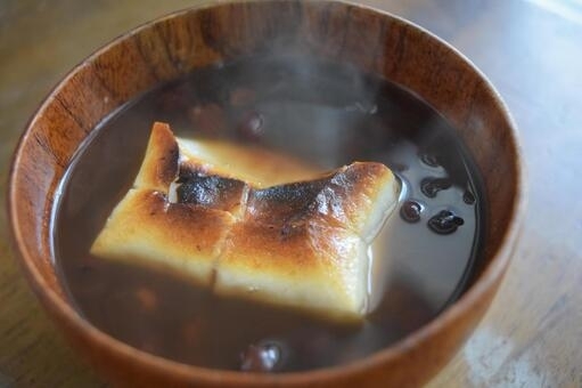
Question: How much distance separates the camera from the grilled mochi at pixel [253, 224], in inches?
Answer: 9.1 in

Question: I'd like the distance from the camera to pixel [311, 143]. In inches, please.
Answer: 10.4 in

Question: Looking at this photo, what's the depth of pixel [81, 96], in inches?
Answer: 9.9 in

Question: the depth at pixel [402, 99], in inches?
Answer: 10.5 in

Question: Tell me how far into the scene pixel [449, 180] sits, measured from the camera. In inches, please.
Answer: 9.8 in

